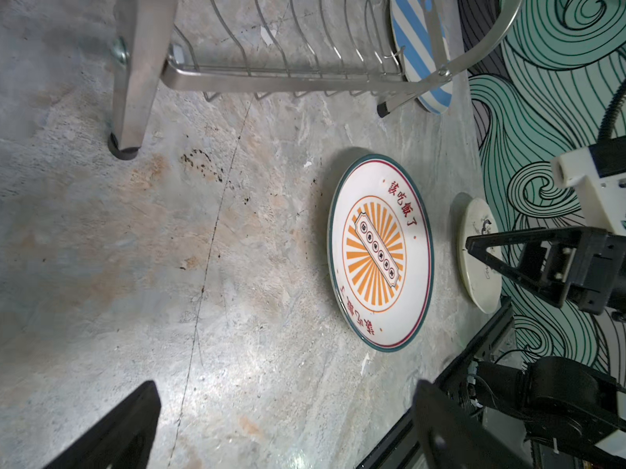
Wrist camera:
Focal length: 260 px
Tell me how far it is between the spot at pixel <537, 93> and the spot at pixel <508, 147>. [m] 0.104 m
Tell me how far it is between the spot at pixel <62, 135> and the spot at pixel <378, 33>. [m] 0.388 m
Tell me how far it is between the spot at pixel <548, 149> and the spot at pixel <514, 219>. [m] 0.145 m
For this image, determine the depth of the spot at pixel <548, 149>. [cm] 61.1 cm
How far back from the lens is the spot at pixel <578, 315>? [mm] 608 mm
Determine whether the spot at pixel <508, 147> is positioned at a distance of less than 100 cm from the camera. Yes
